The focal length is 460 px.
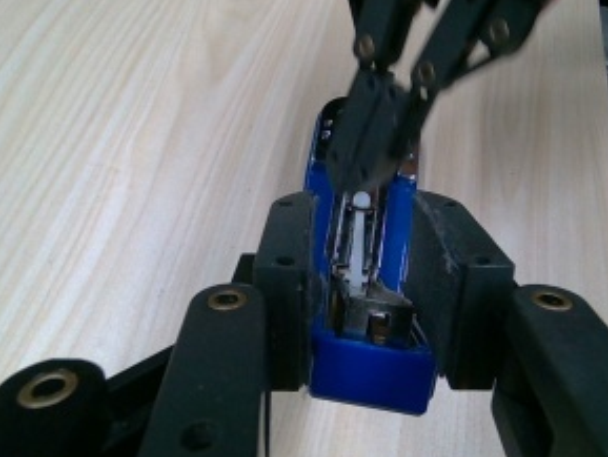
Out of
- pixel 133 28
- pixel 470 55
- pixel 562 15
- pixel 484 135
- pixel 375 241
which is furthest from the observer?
pixel 562 15

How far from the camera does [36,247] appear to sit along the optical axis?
22.3 centimetres

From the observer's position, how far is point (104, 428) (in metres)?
0.062

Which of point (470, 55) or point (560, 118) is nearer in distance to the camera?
point (470, 55)

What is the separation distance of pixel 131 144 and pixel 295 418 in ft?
0.542

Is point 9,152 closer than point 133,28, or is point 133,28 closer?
point 9,152

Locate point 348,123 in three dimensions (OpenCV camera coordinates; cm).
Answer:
(1.5, -3.6, 15.5)

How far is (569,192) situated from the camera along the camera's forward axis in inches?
9.53

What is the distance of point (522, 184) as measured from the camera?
0.244 meters

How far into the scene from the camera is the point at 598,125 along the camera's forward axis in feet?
0.876

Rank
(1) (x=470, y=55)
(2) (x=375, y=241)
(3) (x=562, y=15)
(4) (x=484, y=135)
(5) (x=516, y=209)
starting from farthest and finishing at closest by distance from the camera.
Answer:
(3) (x=562, y=15) → (4) (x=484, y=135) → (5) (x=516, y=209) → (2) (x=375, y=241) → (1) (x=470, y=55)

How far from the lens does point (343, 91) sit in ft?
0.894

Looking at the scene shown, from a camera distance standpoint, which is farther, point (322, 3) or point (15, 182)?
point (322, 3)

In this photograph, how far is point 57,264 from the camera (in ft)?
0.718

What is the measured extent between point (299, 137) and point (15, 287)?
15.5 cm

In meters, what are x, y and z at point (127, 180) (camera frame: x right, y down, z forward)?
(-0.091, -0.025, 0.241)

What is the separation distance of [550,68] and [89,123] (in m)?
0.284

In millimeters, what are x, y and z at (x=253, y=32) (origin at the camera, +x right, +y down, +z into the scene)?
(-32, -125, 295)

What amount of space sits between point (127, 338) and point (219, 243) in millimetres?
58

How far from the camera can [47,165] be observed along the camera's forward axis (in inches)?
9.64

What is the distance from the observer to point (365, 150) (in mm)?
154

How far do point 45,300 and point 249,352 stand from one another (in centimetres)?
18.6
